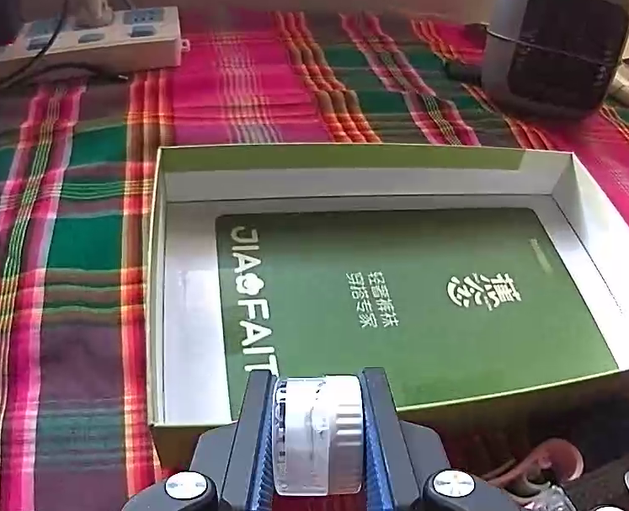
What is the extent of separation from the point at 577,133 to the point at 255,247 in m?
0.30

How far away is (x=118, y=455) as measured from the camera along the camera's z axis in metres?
0.17

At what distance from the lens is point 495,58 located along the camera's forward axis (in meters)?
0.37

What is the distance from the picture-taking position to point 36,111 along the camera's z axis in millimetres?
313

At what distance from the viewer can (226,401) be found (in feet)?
0.62

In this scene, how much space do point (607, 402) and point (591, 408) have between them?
1.0 cm

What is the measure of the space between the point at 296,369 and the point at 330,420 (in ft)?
0.35

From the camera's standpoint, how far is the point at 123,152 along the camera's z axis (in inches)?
11.28

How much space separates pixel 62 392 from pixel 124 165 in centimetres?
14.3

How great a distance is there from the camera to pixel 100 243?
0.24m

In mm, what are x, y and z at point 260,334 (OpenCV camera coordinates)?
(-22, 33, 213)

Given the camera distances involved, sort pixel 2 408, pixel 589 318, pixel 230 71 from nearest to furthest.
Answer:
pixel 2 408, pixel 589 318, pixel 230 71

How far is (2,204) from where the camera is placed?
0.821 feet

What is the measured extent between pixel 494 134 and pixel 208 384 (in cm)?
27.8

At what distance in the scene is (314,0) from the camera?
0.47 metres

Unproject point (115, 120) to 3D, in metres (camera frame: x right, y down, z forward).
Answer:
(-0.127, -0.086, 0.306)

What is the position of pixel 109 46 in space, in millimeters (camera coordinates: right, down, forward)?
(-153, -156, 344)

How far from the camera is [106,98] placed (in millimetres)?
325

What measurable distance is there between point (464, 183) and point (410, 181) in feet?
0.12

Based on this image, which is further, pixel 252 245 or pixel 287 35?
pixel 287 35

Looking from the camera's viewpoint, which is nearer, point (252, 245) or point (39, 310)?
point (39, 310)

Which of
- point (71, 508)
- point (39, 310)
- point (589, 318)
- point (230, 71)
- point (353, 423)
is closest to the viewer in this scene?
point (353, 423)
